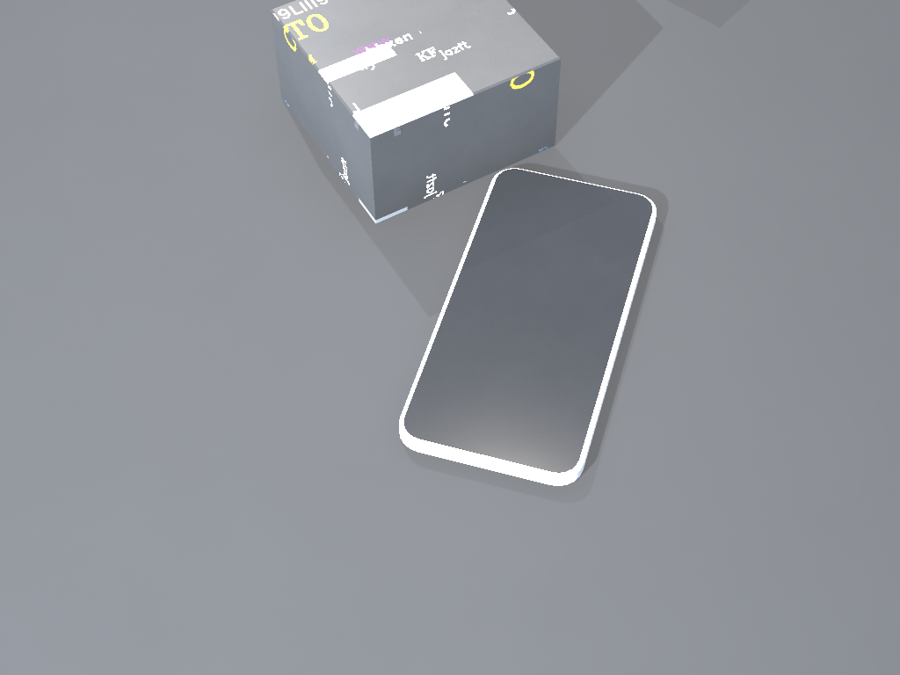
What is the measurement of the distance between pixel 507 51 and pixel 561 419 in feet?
0.567

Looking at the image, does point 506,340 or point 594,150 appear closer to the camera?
point 506,340

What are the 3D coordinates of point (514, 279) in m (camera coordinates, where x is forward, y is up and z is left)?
(0.658, 0.025, -0.028)

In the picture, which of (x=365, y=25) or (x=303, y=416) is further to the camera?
(x=365, y=25)

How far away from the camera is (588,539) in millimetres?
589

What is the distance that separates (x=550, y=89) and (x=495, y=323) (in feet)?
0.383

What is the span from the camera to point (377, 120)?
65.0cm

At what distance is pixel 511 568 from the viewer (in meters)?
0.582

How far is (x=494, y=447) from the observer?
605 millimetres

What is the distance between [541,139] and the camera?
0.708m

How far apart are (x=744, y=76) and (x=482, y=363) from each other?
22.3 cm

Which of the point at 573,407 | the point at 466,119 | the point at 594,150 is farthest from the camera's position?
the point at 594,150

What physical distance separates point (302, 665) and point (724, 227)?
0.909 ft

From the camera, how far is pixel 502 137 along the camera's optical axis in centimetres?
69.2

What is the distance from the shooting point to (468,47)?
67.7 cm

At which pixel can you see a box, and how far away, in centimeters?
(416, 91), 66.1 centimeters

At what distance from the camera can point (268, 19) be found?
77.3 centimetres

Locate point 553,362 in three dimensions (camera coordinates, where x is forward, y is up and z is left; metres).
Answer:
(0.631, -0.010, -0.043)
